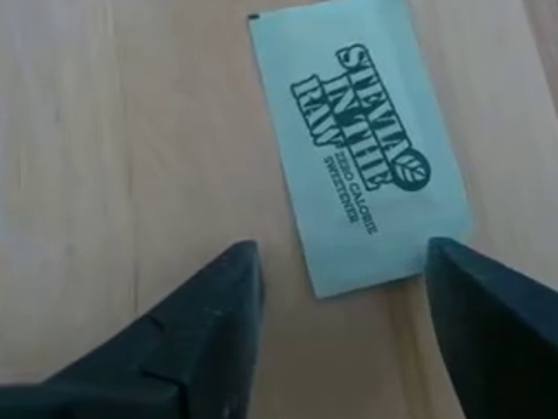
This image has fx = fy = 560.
- what correction lines the end effector up with the pale green Stevia packet at pixel x=358, y=162? horizontal and vertical
- 0.005 meters right and 0.016 meters up should do it.
- Moving forward 0.03 meters along where it's aimed, does the hand stay short of the pale green Stevia packet at pixel x=358, y=162? Reply YES or NO.
- NO
